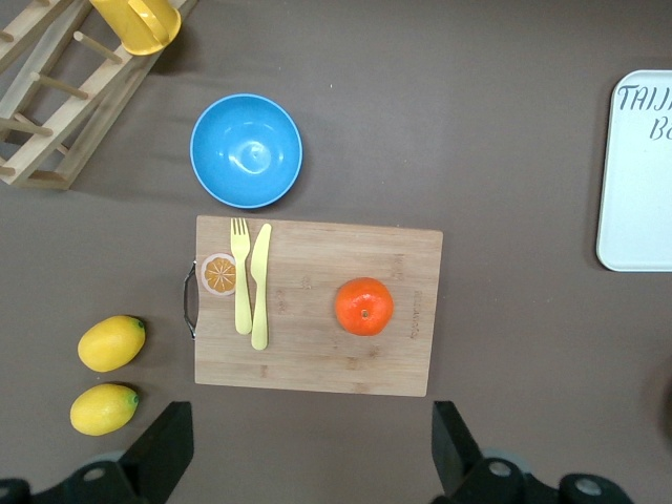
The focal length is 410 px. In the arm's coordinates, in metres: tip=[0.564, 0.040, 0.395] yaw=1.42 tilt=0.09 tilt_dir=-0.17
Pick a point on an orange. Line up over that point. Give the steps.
Orange: pixel (364, 303)
Going straight down, the gripper lands at: (331, 252)
Offset right in the image ≈ 0.040 m
Offset up in the image ≈ -0.055 m
Image right, in the arm's axes = (cos(yaw), sin(yaw)) = (cos(1.42), sin(1.42)) = (0.150, 0.989)
Image up, in the arm's axes = (-sin(yaw), cos(yaw)) = (-0.989, 0.150)
Move = offset right · image right + offset up · image up = 0.040 · (0.150, 0.989) + (-0.055) · (-0.989, 0.150) = (0.060, 0.031) m
New position = tip + move = (0.564, 0.040) + (0.060, 0.031) = (0.624, 0.071) m
Distance to move = √(0.060² + 0.031²) = 0.068 m
Lined up before moving (within 0.02 m)? 0.068 ≥ 0.02, so no
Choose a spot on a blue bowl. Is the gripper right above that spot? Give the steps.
Blue bowl: pixel (246, 141)
Going straight down, the gripper lands at: (331, 252)
Offset right in the image ≈ -0.106 m
Offset up in the image ≈ 0.148 m
Image right, in the arm's axes = (cos(yaw), sin(yaw)) = (cos(1.42), sin(1.42)) = (0.150, 0.989)
Image up, in the arm's axes = (-sin(yaw), cos(yaw)) = (-0.989, 0.150)
Move = offset right · image right + offset up · image up = -0.106 · (0.150, 0.989) + 0.148 · (-0.989, 0.150) = (-0.162, -0.083) m
New position = tip + move = (0.564, 0.040) + (-0.162, -0.083) = (0.402, -0.043) m
Distance to move = √((-0.162)² + (-0.083)²) = 0.182 m
Lined up (within 0.02 m)? 0.182 ≥ 0.02, so no
